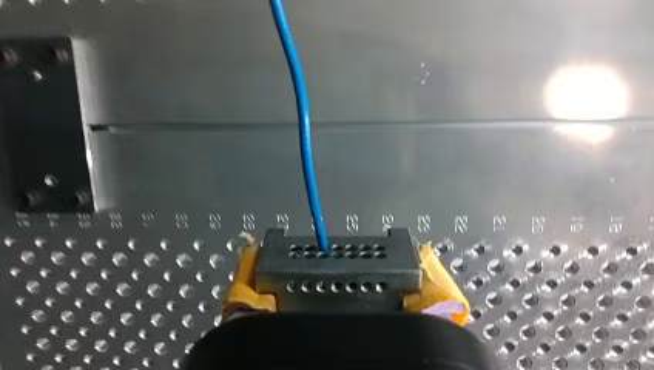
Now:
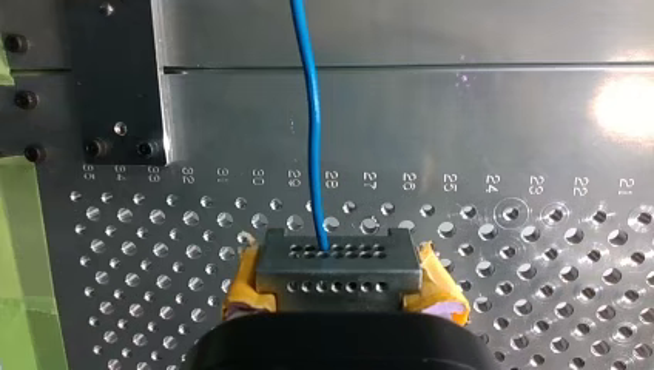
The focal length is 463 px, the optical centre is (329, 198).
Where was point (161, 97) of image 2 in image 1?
[87, 152]
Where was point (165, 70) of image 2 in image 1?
[92, 127]
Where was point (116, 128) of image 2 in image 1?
[47, 181]
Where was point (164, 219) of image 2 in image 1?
[95, 261]
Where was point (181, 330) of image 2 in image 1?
[116, 361]
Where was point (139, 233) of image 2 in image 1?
[73, 274]
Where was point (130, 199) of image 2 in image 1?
[62, 243]
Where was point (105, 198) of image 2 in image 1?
[39, 242]
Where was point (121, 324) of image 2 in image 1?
[58, 358]
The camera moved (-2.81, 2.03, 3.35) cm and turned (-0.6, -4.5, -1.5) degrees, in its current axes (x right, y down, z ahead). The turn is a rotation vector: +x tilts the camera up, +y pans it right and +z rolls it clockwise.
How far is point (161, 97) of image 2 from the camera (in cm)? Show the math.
Match in image 1: (87, 152)
Lens distortion: small
Without the rotation = (87, 152) rotated by (0.6, 4.5, 1.5) degrees = (133, 143)
Disparity in y = 143 − 97 = 46 px
Pixels from centre = 143 − 198 = -55 px
Depth = (focal length × move down − pixels from centre × move ahead) / disparity = (463 × 2.03 − (-55) × 3.35) / 46 = (939.89 − (-184.25)) / 46 = 1124.14 / 46 = 24.4 cm
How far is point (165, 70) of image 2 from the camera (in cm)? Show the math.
Match in image 1: (92, 127)
Lens distortion: small
Without the rotation = (92, 127) rotated by (0.6, 4.5, 1.5) degrees = (138, 119)
Disparity in y = 119 − 70 = 49 px
Pixels from centre = 119 − 198 = -79 px
Depth = (focal length × move down − pixels from centre × move ahead) / disparity = (463 × 2.03 − (-79) × 3.35) / 49 = (939.89 − (-264.65)) / 49 = 1204.54 / 49 = 24.6 cm
